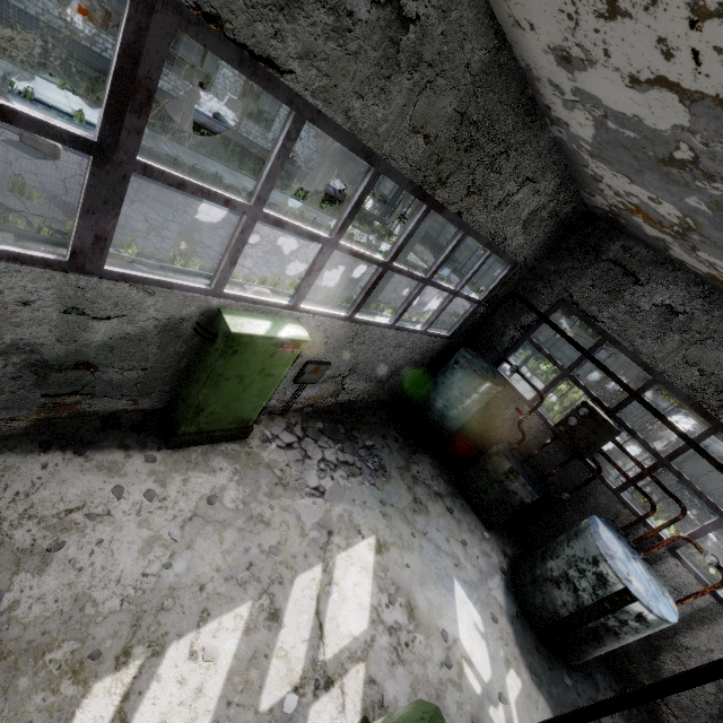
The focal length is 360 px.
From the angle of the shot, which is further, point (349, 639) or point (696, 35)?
point (349, 639)

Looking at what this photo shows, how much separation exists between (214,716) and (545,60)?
315 inches

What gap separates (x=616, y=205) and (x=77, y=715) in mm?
10288

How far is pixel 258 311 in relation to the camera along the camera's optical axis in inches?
207

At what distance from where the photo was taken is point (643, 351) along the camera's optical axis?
7.86 meters

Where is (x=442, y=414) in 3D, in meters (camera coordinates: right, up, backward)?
(2.10, -1.37, -9.41)

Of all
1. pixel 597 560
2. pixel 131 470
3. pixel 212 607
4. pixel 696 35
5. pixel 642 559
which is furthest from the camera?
pixel 642 559

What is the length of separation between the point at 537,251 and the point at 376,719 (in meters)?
9.19

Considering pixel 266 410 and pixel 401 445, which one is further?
pixel 401 445

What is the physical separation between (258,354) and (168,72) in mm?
24624

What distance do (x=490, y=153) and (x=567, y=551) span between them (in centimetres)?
754

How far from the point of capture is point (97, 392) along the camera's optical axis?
4770mm

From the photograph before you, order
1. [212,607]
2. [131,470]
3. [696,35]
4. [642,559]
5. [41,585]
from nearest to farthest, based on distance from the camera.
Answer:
[696,35]
[41,585]
[212,607]
[131,470]
[642,559]

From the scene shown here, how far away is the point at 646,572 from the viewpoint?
721cm

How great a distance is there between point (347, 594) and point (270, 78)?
665 cm

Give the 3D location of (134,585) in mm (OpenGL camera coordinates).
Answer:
(-2631, -2605, -4199)

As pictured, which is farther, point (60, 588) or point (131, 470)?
point (131, 470)

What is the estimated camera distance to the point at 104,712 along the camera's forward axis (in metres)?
3.39

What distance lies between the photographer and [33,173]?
30.0 feet

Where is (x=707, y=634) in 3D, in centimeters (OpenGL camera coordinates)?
(676, -533, -706)

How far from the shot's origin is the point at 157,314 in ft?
14.5

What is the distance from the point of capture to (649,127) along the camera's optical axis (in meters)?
3.83

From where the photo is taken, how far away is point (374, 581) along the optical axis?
606cm
